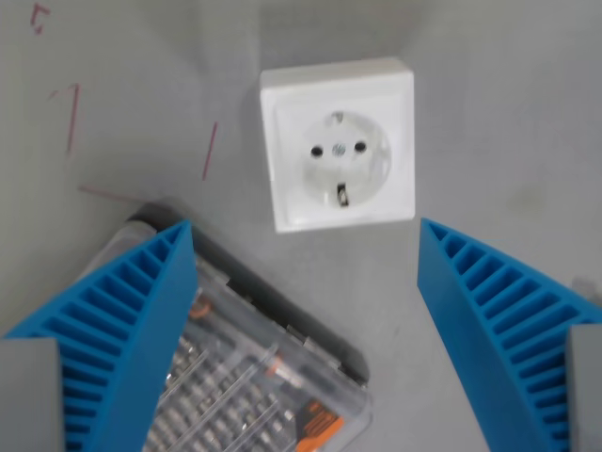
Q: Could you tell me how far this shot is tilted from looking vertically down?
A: 23°
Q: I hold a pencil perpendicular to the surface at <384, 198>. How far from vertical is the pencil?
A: 3°
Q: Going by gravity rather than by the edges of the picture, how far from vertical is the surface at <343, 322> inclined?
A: 90°
